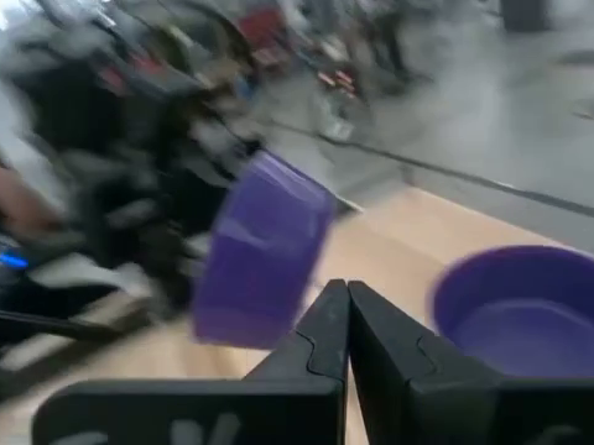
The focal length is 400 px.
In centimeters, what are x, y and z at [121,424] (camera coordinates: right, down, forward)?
(-1.6, 1.9, 3.7)

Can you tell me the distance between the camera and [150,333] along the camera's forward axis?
0.729m

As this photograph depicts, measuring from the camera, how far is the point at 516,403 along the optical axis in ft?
0.114

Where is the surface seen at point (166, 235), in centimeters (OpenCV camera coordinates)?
(-9.4, 0.9, 29.2)

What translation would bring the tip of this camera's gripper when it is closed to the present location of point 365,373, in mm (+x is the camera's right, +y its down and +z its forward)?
(1, 12, -27)

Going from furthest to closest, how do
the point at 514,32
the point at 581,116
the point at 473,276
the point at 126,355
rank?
the point at 514,32
the point at 581,116
the point at 126,355
the point at 473,276

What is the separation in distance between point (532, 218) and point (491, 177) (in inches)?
23.31

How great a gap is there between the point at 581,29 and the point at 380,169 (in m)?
3.216

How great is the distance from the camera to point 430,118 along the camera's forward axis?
4.222 metres

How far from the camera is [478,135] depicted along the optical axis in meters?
3.426

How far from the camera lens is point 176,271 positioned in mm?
750

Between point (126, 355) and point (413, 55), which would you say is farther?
point (413, 55)

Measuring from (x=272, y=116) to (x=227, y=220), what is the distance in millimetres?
4844

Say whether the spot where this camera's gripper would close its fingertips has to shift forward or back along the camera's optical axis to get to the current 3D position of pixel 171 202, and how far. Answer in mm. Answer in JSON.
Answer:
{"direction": "forward", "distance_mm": 176}

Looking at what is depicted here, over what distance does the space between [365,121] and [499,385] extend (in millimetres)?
4716

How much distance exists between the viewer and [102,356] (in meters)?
0.712

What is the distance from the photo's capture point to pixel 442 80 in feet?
15.874

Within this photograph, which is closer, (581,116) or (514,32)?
(581,116)

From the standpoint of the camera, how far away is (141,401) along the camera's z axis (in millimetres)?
36

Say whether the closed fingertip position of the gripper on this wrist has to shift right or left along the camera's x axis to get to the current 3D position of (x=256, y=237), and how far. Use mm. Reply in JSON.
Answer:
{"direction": "left", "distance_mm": 30}

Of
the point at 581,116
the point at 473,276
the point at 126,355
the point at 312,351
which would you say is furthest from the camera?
the point at 581,116

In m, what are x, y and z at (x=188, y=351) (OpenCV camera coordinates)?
(-0.174, 0.209, 0.647)

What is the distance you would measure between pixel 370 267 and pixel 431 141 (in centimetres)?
352.8

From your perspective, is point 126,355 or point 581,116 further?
point 581,116

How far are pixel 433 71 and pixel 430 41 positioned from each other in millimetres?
467

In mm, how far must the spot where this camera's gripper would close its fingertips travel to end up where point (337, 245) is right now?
379

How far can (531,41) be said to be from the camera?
4.778 meters
